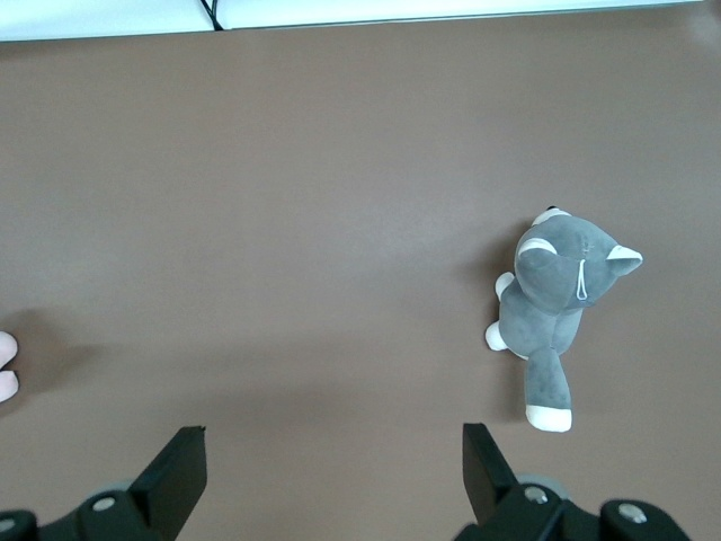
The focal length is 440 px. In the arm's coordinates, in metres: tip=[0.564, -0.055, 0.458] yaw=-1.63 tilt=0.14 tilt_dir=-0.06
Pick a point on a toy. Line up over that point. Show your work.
Toy: pixel (569, 262)
Where the gripper would land: (353, 322)
Gap right in the image ≈ 0.244 m
Gap up in the image ≈ 0.076 m
Image right, in the arm's axes = (cos(yaw), sin(yaw)) = (cos(-1.63), sin(-1.63)) = (-0.059, -0.998)
Image up, in the arm's axes = (-sin(yaw), cos(yaw)) = (0.998, -0.059)
Move = gap right · image right + gap up · image up = 0.244 · (-0.059, -0.998) + 0.076 · (0.998, -0.059) = (0.061, -0.248) m
New position = tip + move = (0.564, -0.055) + (0.061, -0.248) = (0.625, -0.303) m
Distance to move = √(0.061² + (-0.248)²) = 0.255 m
Lined up before moving (within 0.02 m)? 0.255 ≥ 0.02, so no
